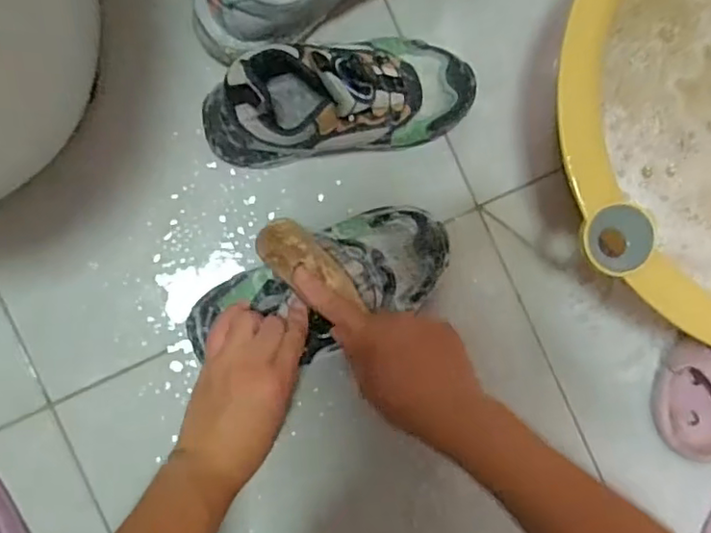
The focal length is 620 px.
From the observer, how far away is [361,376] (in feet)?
1.440

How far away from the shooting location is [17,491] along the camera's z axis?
1.602ft

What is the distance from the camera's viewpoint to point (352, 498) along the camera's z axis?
534 millimetres

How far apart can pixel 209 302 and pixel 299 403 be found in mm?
121

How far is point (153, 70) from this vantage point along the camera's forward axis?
510mm

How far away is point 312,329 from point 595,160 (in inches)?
9.23

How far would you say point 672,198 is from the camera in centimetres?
51.1

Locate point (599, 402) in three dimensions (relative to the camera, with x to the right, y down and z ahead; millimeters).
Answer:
(216, 121, 561)

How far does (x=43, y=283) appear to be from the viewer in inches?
19.82

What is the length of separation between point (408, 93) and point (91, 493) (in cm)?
41.2

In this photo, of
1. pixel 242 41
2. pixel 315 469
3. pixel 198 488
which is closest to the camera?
pixel 198 488

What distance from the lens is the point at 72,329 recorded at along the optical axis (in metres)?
0.506

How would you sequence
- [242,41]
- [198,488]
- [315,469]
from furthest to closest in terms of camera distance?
[315,469], [242,41], [198,488]

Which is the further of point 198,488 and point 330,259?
point 330,259

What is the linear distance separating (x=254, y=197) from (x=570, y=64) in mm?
268

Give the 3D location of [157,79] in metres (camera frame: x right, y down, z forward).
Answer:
(-0.166, -0.156, 0.511)

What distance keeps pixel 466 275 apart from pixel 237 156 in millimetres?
219

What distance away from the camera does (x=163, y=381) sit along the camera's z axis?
516 mm

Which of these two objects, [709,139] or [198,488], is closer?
[198,488]

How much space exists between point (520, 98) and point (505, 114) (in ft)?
0.061

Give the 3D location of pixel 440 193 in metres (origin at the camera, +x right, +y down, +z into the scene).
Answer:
(0.073, -0.063, 0.546)

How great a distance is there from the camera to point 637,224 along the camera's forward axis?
424 mm

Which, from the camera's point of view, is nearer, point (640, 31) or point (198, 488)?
point (198, 488)
